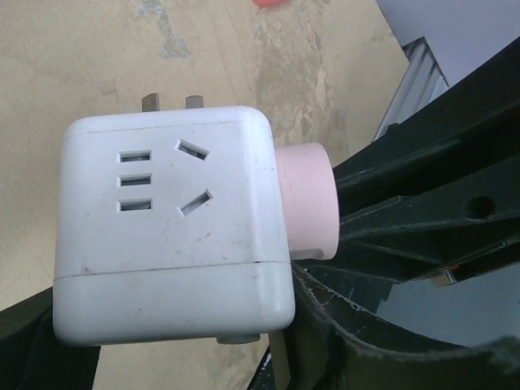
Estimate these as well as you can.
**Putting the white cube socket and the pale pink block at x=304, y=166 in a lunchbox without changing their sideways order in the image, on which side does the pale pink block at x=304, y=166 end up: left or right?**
right

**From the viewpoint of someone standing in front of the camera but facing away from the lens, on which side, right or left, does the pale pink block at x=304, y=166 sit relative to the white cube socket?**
right

